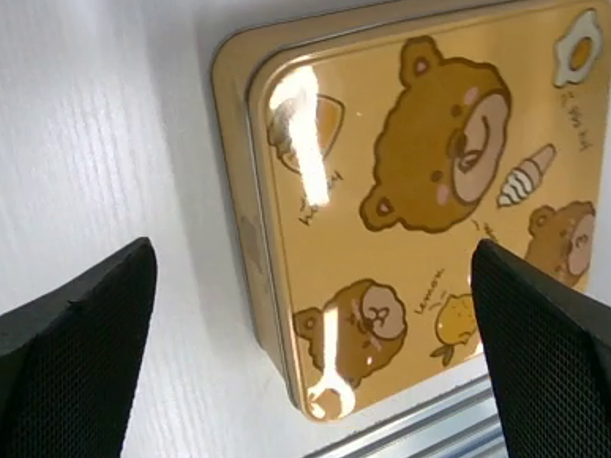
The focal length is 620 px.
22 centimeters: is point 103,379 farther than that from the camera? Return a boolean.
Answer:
false
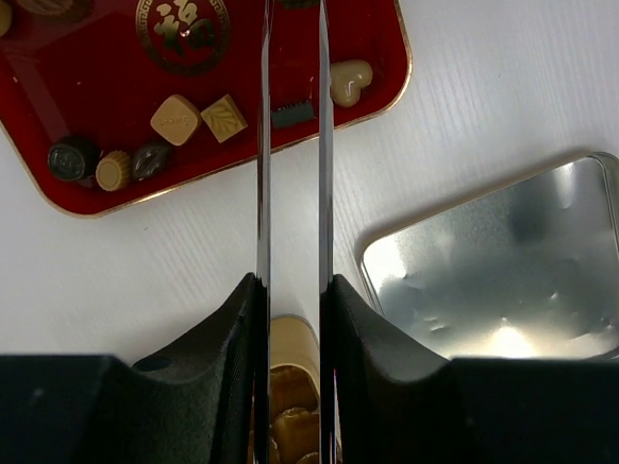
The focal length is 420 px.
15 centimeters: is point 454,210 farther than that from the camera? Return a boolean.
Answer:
true
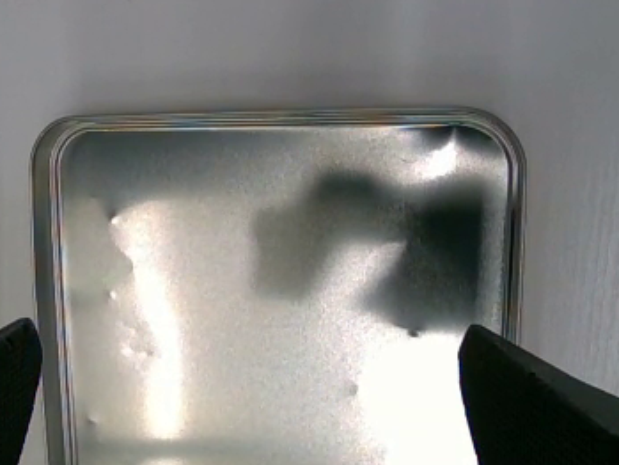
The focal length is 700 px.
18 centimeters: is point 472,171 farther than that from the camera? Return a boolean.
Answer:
true
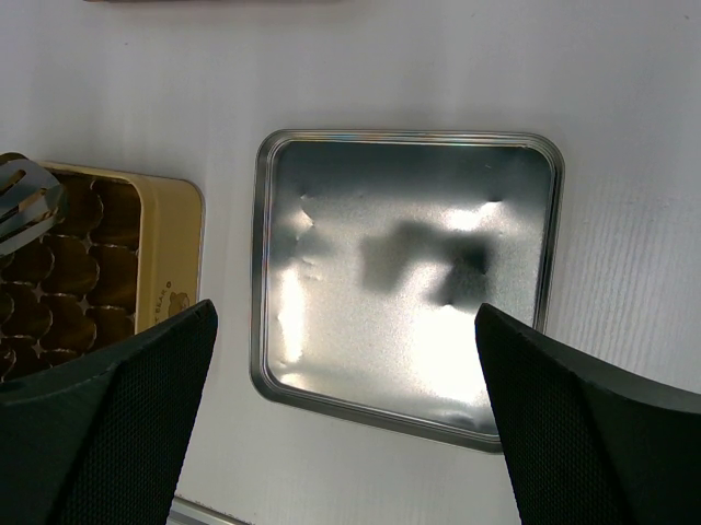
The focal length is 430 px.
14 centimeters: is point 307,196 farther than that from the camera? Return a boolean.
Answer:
true
